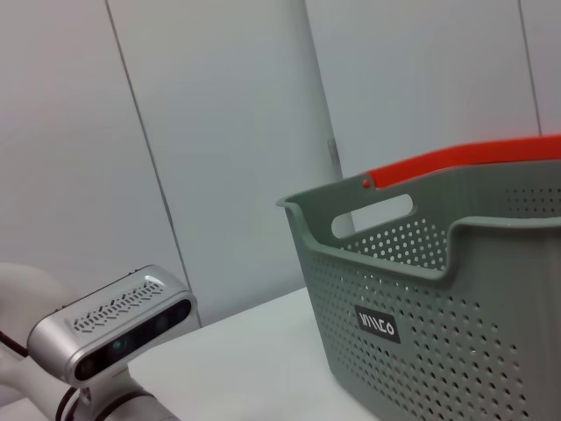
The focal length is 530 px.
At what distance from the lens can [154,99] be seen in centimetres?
81.6

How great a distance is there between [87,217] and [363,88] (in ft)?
1.502

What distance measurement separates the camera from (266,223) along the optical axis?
91.1 centimetres

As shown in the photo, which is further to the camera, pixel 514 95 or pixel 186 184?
pixel 186 184

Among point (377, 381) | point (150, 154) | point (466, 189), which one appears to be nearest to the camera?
point (377, 381)

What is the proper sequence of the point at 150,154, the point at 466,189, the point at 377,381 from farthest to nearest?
the point at 150,154 → the point at 466,189 → the point at 377,381

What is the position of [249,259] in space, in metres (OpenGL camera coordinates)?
(-0.062, -0.080, -0.906)

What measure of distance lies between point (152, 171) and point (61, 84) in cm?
17.4

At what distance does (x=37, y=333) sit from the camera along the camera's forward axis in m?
0.327

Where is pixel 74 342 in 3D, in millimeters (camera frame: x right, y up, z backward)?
(-126, -77, -318)

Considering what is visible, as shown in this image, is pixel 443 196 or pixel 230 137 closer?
pixel 443 196

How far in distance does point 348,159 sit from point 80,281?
468mm

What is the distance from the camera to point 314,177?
3.066 ft

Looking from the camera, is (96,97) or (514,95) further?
(96,97)

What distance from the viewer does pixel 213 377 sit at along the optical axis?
639 mm

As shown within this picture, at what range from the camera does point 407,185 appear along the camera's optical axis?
2.053 ft

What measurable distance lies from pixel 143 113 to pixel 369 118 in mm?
345

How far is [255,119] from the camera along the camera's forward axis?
882 mm

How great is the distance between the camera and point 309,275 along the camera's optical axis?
20.29 inches

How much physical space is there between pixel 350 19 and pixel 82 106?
0.411m

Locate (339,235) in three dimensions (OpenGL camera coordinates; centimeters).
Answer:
(9.8, -4.2, -96.1)

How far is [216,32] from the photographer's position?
0.839 m

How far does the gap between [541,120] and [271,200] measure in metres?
0.466
